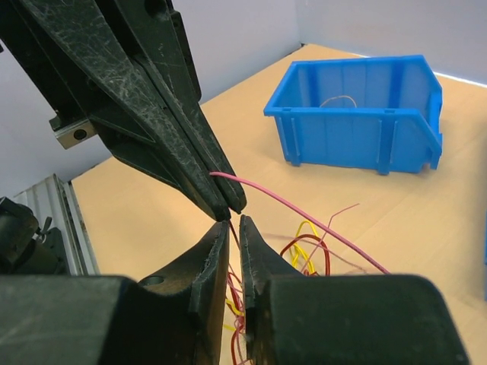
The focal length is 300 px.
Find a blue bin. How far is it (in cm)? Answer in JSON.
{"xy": [364, 113], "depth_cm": 38.2}
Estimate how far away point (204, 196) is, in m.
0.116
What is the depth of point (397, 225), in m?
0.385
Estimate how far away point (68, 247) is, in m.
0.495
